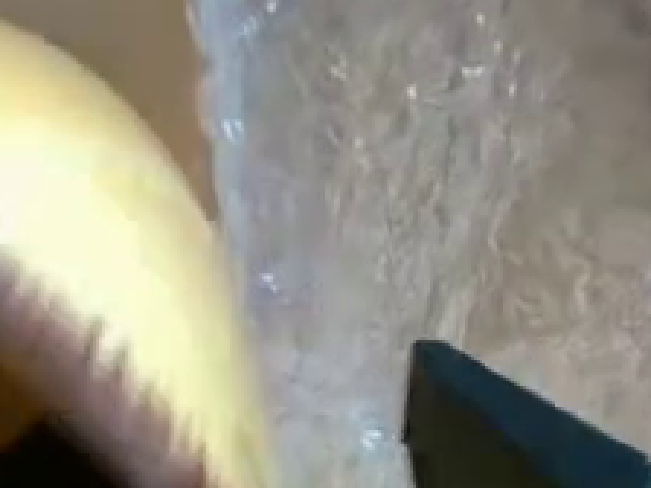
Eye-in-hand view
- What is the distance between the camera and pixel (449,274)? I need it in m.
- 0.141 metres.
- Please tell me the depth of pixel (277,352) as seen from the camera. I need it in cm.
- 14.3 centimetres.
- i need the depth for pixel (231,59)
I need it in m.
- 0.132 metres.
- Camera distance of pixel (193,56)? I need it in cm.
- 13.1 centimetres.
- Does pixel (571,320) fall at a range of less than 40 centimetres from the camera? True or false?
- True.
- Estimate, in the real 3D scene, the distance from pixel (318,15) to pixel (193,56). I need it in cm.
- 1.8 centimetres.
